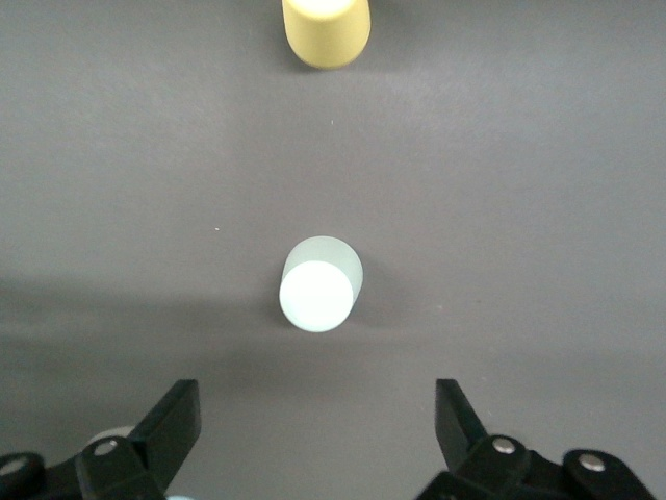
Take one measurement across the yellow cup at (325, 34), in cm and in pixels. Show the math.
Physical size ~ 7.1 cm
Endpoints: (286, 34), (369, 34)
Apparent size = 369 - 286 = 83 px
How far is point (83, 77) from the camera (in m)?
0.370
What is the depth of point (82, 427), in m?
0.422
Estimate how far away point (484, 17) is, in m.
0.354
